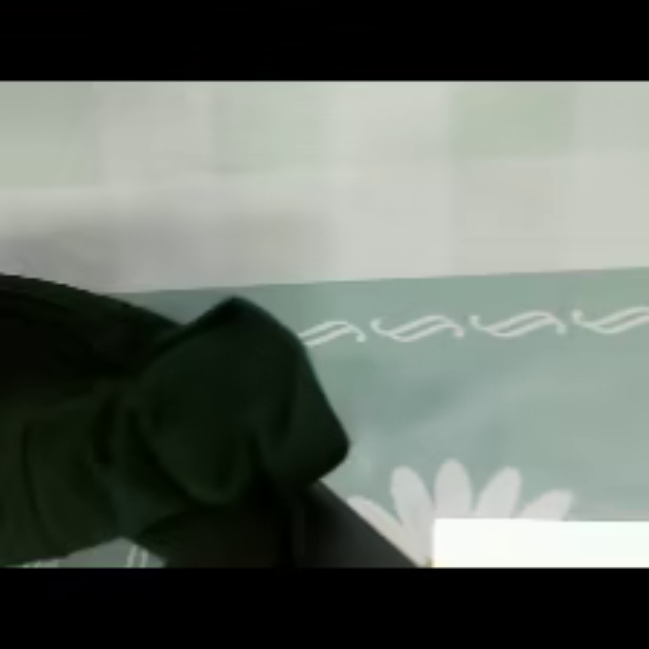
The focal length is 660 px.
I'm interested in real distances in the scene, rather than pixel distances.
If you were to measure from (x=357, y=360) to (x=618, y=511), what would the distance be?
12.5cm

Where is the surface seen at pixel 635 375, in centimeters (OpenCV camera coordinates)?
(13.4, 0.6, 25.3)

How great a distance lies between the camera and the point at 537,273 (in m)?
0.245

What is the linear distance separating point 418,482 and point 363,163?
13.0 cm

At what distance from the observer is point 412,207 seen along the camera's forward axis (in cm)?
24.4

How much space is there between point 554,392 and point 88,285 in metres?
0.187

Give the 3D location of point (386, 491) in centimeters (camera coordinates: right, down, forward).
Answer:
(4.4, 5.5, 27.8)

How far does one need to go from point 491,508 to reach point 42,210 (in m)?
0.217

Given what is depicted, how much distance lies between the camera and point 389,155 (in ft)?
0.784

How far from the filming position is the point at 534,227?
0.793 feet

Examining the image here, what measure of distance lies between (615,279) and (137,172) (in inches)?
7.10

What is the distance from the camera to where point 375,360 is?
0.260 m

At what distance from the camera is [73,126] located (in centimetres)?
24.6

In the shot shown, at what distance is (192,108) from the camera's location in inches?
9.46

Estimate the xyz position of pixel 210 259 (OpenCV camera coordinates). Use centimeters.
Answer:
(-2.8, -3.9, 25.6)

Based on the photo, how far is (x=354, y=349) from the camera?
0.259 meters

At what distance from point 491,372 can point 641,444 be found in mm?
67

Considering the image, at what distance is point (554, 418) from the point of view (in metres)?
0.261
